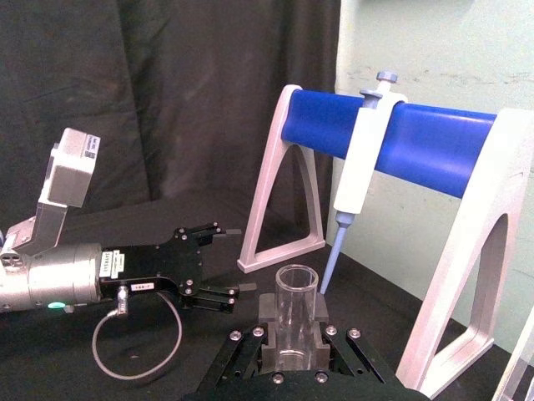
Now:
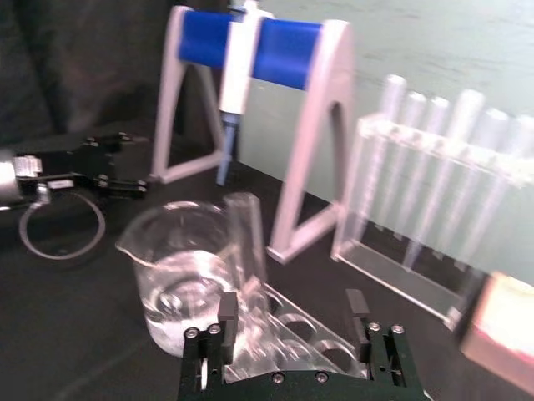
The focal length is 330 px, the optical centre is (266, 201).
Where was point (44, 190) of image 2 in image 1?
[124, 296]
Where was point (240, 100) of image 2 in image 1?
[362, 200]
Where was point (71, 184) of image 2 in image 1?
[154, 286]
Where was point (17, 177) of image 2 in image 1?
[99, 278]
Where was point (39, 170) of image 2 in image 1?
[123, 269]
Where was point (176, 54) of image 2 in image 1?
[281, 134]
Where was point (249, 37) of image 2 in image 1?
[382, 125]
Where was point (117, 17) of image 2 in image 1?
[221, 91]
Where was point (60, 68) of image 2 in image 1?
[163, 139]
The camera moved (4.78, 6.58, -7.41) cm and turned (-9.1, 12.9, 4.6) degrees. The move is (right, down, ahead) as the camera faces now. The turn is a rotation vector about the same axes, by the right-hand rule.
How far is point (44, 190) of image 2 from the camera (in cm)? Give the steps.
In image 1: (124, 296)
Lens distortion: small
With the camera's turn undone = (124, 296) rotated by (9.1, -12.9, -4.6) degrees = (40, 265)
Shift in y = 265 − 190 = 75 px
Pixels from centre = 265 − 201 = 64 px
Depth = (focal length × move down − pixels from centre × move ahead) / shift = (330 × 6.58 − 64 × (-7.41)) / 75 = (2171.4 − (-474.24)) / 75 = 2645.64 / 75 = 35.3 cm
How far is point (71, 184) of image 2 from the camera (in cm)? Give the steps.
In image 1: (154, 286)
Lens distortion: small
With the camera's turn undone = (154, 286) rotated by (9.1, -12.9, -4.6) degrees = (74, 250)
Shift in y = 250 − 184 = 66 px
Pixels from centre = 250 − 201 = 49 px
Depth = (focal length × move down − pixels from centre × move ahead) / shift = (330 × 6.58 − 49 × (-7.41)) / 66 = (2171.4 − (-363.09)) / 66 = 2534.49 / 66 = 38.4 cm
